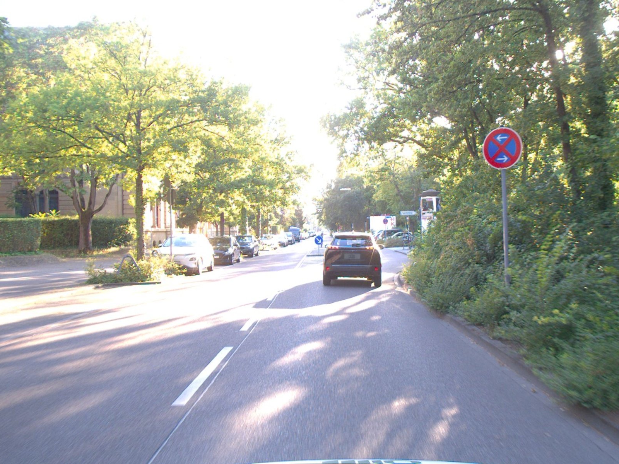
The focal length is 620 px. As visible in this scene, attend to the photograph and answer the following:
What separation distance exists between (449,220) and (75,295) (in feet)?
32.2

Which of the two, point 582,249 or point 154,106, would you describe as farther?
point 154,106

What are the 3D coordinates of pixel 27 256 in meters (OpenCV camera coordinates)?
(-13.80, 1.17, 31.29)

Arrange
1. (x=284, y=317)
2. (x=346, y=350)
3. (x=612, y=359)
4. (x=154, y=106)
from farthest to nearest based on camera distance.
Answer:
(x=154, y=106), (x=284, y=317), (x=346, y=350), (x=612, y=359)

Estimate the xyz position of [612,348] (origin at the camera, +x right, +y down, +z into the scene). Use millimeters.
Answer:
(2692, 994, 5443)

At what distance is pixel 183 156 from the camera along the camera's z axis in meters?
20.8

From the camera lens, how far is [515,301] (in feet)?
22.7

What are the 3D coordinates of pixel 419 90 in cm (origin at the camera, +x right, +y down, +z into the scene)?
(343, -419, 1926)

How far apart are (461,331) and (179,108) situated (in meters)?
15.0

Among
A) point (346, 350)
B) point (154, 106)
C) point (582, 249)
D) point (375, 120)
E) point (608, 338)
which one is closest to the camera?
point (608, 338)

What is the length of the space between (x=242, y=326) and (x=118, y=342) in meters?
2.10

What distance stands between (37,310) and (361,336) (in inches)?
297

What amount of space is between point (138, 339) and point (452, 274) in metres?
6.88

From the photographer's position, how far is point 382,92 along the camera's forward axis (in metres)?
29.3

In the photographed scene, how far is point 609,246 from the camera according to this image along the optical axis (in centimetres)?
795

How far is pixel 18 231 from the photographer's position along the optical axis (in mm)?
31542

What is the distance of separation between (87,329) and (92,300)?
16.0 ft

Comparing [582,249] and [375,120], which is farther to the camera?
[375,120]

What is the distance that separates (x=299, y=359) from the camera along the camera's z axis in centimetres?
759

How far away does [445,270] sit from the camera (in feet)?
41.7

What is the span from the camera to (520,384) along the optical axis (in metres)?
6.31

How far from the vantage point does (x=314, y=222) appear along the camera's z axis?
42575 millimetres

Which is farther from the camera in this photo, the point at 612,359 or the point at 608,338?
the point at 608,338
